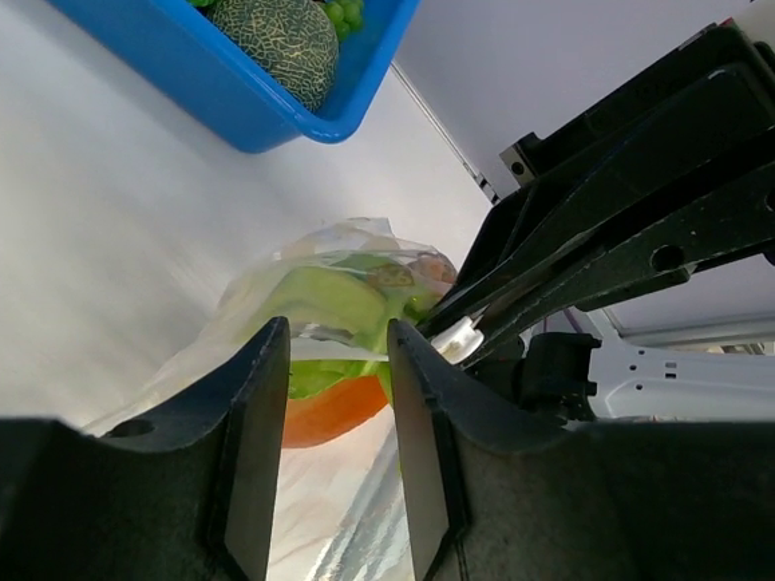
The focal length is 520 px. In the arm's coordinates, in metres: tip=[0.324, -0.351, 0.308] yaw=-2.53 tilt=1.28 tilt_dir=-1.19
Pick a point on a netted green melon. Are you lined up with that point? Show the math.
Netted green melon: pixel (271, 19)
Spot straight below the gripper: (97, 398)
Offset right in the picture: about 0.050 m
Offset up in the picture: about 0.272 m
Picture right, in the arm's axes = (cos(yaw), sin(yaw)) = (cos(-2.53), sin(-2.53)) = (-0.819, -0.574)
Picture up, in the arm's axes = (-sin(yaw), cos(yaw)) = (0.574, -0.819)
Move = offset right * picture right + offset up * picture up = 0.050 * (-0.819, -0.574) + 0.272 * (0.574, -0.819) = (0.115, -0.251) m
Goal = tip + move = (0.324, -0.351) + (0.115, -0.251) = (0.439, -0.602) m
Distance to move = sqrt(0.115^2 + (-0.251)^2) = 0.276 m
Lined up (within 0.02 m)? 0.276 >= 0.02, so no
